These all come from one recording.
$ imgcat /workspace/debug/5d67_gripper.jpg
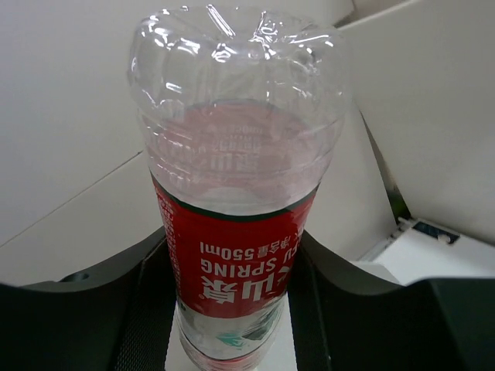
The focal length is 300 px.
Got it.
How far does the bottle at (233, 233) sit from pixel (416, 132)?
62.2 cm

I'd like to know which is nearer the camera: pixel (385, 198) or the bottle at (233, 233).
the bottle at (233, 233)

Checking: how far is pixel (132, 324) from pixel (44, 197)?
52.4 cm

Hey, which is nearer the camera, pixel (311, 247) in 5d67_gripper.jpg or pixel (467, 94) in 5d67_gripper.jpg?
pixel (311, 247) in 5d67_gripper.jpg

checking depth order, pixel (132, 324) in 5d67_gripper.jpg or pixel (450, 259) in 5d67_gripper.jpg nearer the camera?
pixel (132, 324) in 5d67_gripper.jpg

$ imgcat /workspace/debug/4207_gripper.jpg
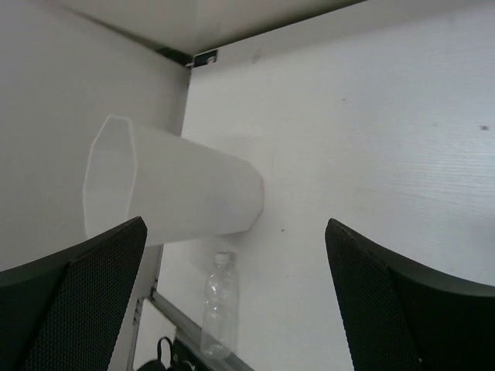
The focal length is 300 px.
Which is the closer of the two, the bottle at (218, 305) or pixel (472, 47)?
pixel (472, 47)

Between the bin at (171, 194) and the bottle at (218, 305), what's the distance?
34.6 cm

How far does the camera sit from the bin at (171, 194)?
45.2 cm

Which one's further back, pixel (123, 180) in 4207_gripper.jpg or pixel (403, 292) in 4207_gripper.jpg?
pixel (123, 180) in 4207_gripper.jpg

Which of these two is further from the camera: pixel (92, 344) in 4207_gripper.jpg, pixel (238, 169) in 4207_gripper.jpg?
pixel (238, 169) in 4207_gripper.jpg

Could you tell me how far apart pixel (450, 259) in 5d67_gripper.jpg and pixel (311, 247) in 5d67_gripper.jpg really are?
70.3 cm

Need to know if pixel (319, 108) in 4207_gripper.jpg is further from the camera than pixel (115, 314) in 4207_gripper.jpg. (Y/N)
Y

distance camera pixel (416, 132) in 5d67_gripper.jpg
59.1 cm

